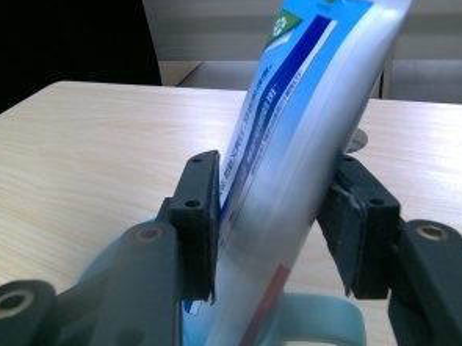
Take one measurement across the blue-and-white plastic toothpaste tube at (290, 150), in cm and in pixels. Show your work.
True size ≈ 2.9 cm
Endpoints: (234, 126), (335, 170)
Size in pixels = √((335 - 234)² + (170 - 126)²) = 110 px
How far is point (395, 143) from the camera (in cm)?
33.3
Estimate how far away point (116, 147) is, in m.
0.42
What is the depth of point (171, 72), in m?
2.09
